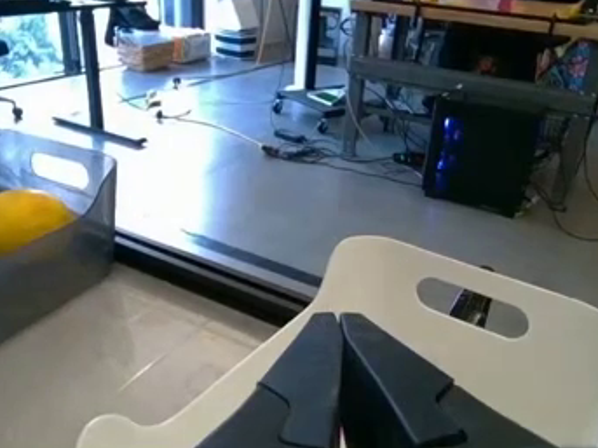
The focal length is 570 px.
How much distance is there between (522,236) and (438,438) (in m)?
2.642

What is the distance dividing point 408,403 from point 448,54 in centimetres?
351.2

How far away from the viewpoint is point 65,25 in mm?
4326

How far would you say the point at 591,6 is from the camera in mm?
2796

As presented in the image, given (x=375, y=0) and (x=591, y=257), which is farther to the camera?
(x=375, y=0)

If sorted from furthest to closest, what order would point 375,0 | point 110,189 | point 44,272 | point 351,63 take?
point 351,63
point 375,0
point 110,189
point 44,272

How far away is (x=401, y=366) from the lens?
0.079 metres

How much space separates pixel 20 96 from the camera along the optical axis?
382.3cm

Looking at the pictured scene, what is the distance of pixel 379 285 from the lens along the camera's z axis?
0.291 meters

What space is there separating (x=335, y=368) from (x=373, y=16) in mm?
3295

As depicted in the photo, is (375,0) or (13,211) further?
(375,0)

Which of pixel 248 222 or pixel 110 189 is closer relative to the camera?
pixel 110 189

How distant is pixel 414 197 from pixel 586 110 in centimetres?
86.3

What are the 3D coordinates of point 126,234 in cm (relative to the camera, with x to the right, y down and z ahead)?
(-12.8, 0.8, 41.7)

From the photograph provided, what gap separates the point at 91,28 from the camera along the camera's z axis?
311.6 centimetres

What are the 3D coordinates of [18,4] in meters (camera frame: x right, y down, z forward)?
(-1.159, -0.907, 2.327)

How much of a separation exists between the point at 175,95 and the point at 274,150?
136.9cm

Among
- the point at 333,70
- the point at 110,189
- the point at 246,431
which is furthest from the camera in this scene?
the point at 333,70

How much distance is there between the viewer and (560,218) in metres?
2.718

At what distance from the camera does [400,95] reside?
3528 mm

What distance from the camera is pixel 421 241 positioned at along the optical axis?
2399 mm

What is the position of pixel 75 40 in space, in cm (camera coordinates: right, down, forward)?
(-174.1, -142.7, 440.6)

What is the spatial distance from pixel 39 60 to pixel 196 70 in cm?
133.1
